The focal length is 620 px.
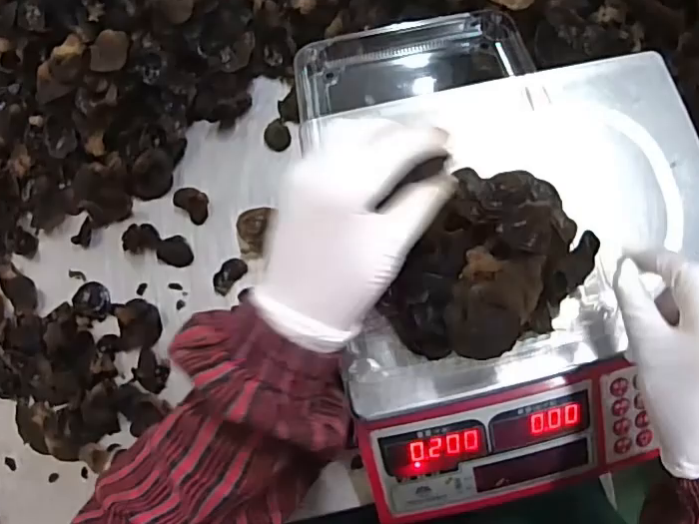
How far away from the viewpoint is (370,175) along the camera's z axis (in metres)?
0.29

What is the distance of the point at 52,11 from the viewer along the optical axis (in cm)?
54.3

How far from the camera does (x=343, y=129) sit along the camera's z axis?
31.7 centimetres

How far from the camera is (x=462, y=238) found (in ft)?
1.22

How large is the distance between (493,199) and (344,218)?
0.12 meters

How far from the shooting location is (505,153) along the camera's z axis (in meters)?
0.41

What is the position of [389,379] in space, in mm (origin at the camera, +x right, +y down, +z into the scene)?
(25, 76, 390)

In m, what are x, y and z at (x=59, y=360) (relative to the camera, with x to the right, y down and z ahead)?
(-0.265, 0.098, 0.516)

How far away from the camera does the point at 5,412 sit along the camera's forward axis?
523mm

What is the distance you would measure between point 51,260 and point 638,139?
54.6 cm

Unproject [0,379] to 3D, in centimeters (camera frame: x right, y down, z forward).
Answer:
(-33.9, 12.6, 52.6)

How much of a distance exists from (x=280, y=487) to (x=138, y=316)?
23.4 centimetres

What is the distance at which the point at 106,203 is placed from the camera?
55.4cm

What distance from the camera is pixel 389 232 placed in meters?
0.30

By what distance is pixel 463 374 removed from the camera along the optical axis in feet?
1.27
